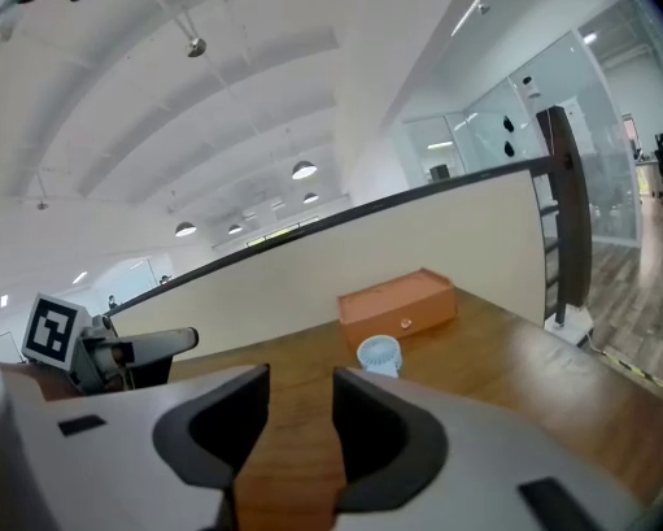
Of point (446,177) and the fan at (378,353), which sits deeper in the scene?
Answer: Point (446,177) is the farther one.
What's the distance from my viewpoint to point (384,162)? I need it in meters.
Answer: I'd estimate 3.266 m.
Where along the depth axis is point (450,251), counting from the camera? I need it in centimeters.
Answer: It's 54.0 cm away.
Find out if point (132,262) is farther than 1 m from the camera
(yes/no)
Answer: Yes.
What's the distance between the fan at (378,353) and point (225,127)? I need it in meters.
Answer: approx 4.031 m
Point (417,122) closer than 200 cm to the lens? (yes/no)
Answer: No.
